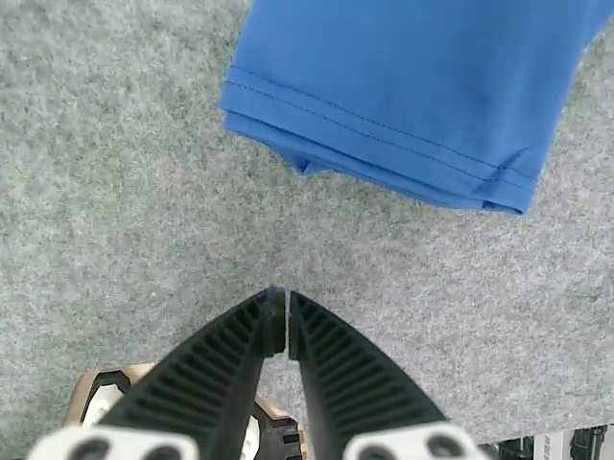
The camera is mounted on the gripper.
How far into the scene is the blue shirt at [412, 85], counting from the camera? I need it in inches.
7.1 inches
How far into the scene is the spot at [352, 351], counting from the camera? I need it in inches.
4.2 inches
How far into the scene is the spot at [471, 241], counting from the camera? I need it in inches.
9.8 inches
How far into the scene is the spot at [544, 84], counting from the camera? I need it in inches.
7.2 inches
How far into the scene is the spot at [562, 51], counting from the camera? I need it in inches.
7.0 inches
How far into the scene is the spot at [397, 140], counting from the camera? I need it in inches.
7.2 inches
